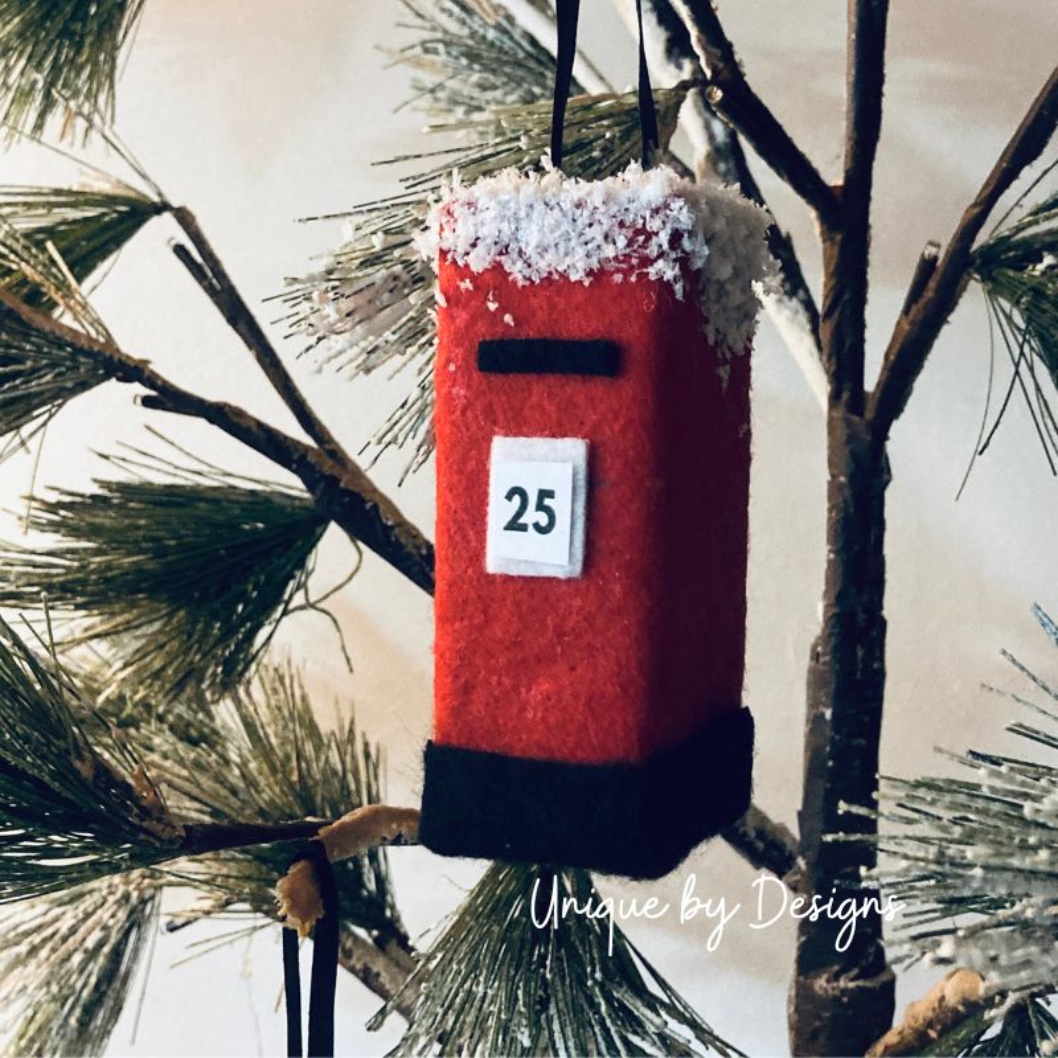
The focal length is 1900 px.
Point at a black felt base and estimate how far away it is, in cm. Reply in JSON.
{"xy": [589, 804], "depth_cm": 28.1}
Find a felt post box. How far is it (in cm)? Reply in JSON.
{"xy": [590, 520], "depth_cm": 27.9}
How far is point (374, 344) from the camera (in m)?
0.339
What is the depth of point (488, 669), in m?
0.288
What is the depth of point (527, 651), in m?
0.285
